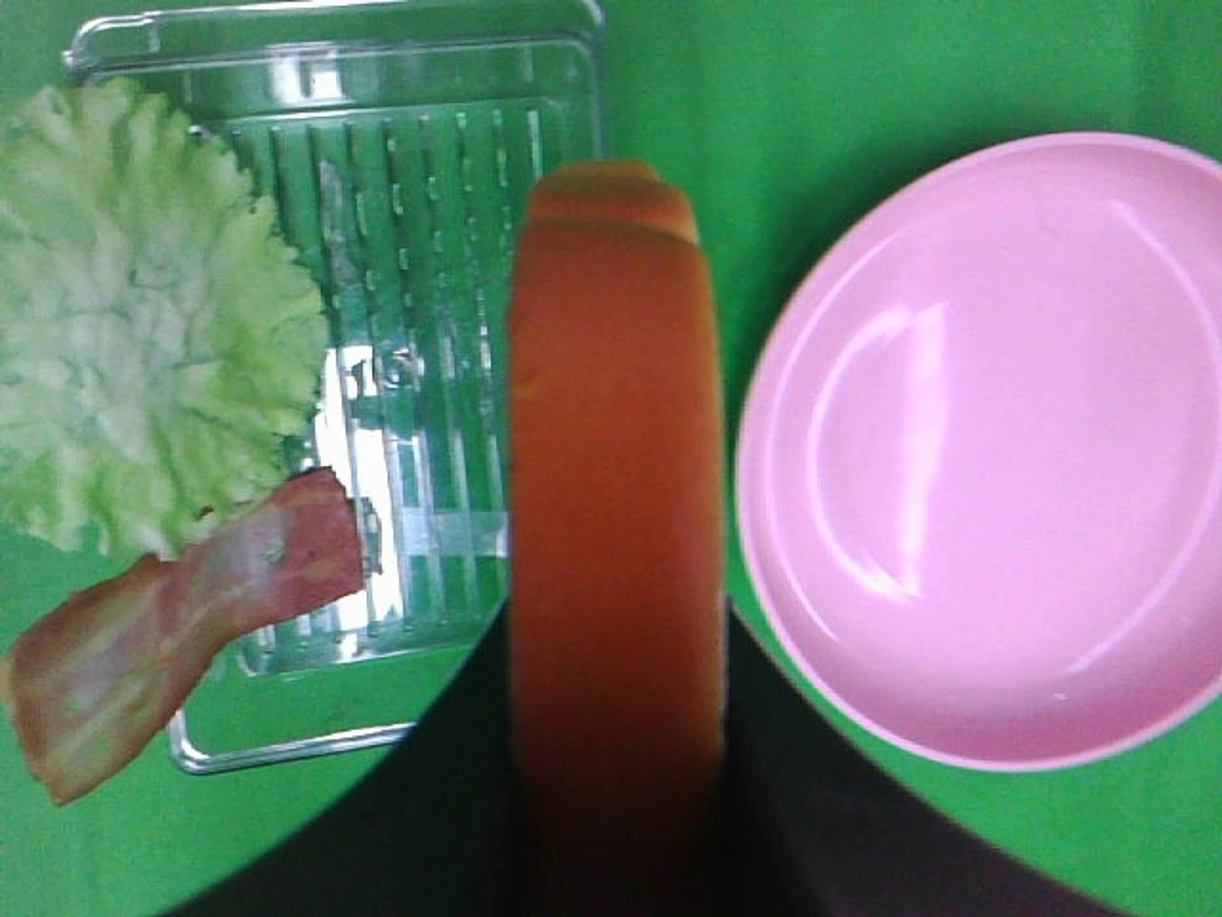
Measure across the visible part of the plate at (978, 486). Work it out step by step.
True size ≈ 19.8 cm
Opposite edges: (978, 153), (978, 767)
Size in the image = 767 - 153 = 614 px
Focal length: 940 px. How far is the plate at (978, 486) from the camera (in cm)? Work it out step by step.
Distance from the camera = focal length * true size / size in the image = 940 * 19.8 / 614 = 30.3 cm
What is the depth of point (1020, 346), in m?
0.321
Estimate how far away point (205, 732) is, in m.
0.306
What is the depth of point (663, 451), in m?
0.072
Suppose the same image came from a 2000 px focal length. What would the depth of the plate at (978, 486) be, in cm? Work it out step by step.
Distance from the camera = focal length * true size / size in the image = 2000 * 19.8 / 614 = 64.5 cm
